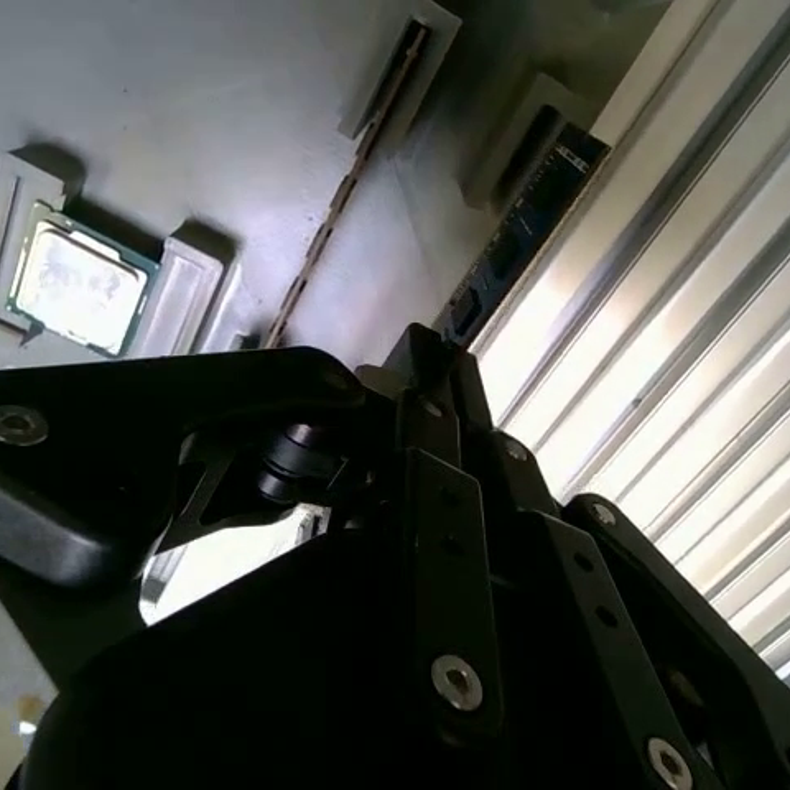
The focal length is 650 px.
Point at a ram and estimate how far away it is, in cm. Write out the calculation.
Pixel: (524, 213)
Edge pixels: (445, 335), (588, 135)
Size in the image = sqrt((588 - 445)^2 + (335 - 135)^2) = 246 px
Real size ≈ 5.3 cm
Distance from the camera = focal length * real size / size in the image = 650 * 5.3 / 246 = 14.0 cm
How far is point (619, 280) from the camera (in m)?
0.201
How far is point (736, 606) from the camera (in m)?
0.266
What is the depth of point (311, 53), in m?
0.168
